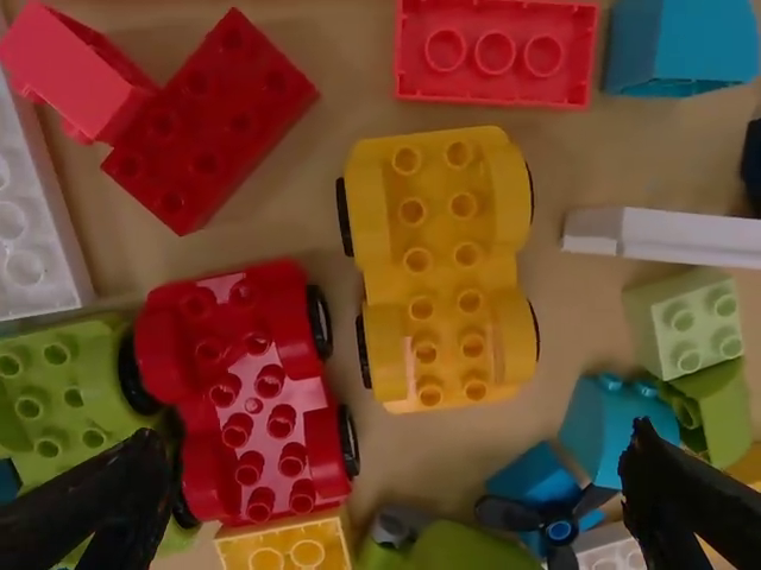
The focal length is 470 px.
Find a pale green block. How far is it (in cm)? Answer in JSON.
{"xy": [687, 321], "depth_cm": 16.8}
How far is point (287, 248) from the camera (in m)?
0.17
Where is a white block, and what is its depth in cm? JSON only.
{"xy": [678, 236], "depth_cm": 13.9}
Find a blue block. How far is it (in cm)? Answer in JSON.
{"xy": [685, 46], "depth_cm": 13.6}
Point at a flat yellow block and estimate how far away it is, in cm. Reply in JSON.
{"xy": [285, 544], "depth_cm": 17.5}
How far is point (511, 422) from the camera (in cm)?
19.7
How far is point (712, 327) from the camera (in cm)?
17.0
